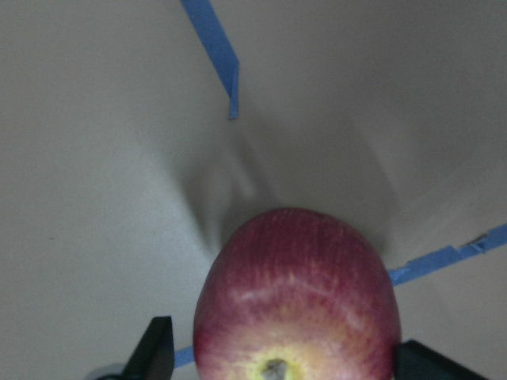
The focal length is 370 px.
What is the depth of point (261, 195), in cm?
16.2
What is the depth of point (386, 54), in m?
0.139
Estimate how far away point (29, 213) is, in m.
0.175
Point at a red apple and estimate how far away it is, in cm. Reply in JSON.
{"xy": [296, 305], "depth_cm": 11.5}
